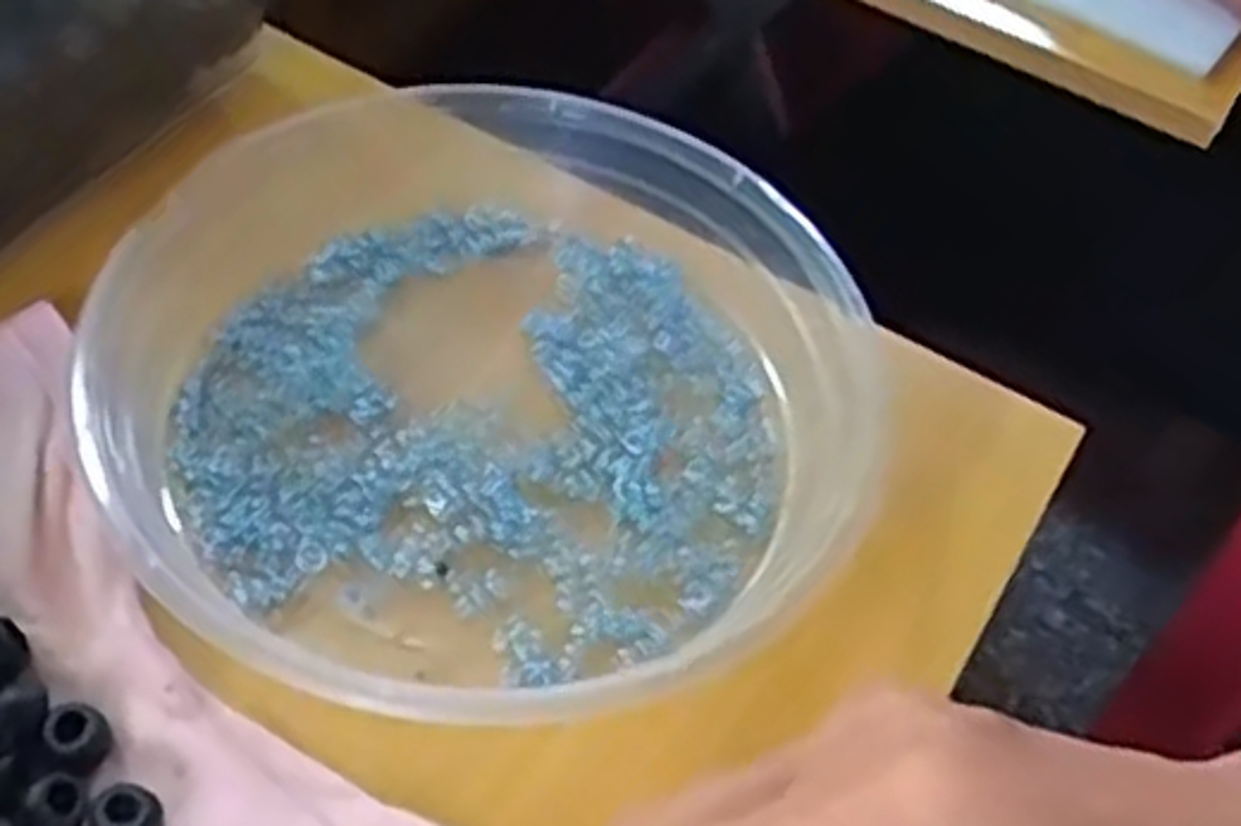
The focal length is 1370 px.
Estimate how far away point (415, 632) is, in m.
0.359
